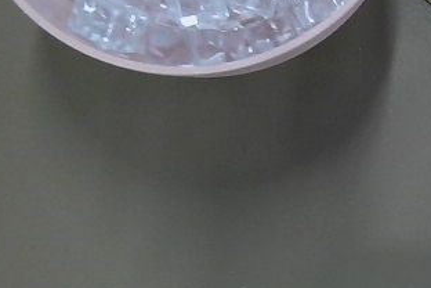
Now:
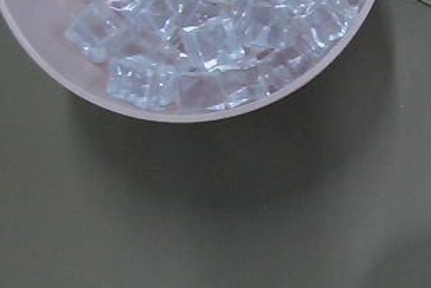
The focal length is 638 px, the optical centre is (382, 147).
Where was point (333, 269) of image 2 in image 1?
[283, 272]
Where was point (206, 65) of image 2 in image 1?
[183, 20]
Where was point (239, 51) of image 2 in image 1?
[224, 13]
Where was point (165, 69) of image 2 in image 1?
[136, 14]
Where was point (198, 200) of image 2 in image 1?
[152, 169]
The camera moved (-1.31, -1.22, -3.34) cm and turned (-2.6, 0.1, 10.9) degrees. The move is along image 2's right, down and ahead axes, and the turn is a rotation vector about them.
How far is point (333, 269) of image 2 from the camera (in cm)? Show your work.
Same point in image 1: (283, 272)
Lens distortion: small
Without the rotation = (283, 272) rotated by (2.6, -0.1, -10.9) degrees = (305, 259)
Disparity in x = 305 - 333 = -28 px
Pixels from centre = 305 - 382 = -77 px
Depth = (focal length × move right - pixels from centre × move ahead) / disparity = (638 × (-1.31) - (-77) × (-3.34)) / (-28) = (-835.78 - 257.18) / (-28) = -1092.96 / (-28) = 39.0 cm
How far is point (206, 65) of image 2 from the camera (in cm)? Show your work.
Same point in image 1: (183, 20)
Lens distortion: small
Without the rotation = (183, 20) rotated by (2.6, -0.1, -10.9) degrees = (157, 30)
Disparity in x = 157 - 206 = -49 px
Pixels from centre = 157 - 382 = -225 px
Depth = (focal length × move right - pixels from centre × move ahead) / disparity = (638 × (-1.31) - (-225) × (-3.34)) / (-49) = (-835.78 - 751.5) / (-49) = -1587.28 / (-49) = 32.4 cm
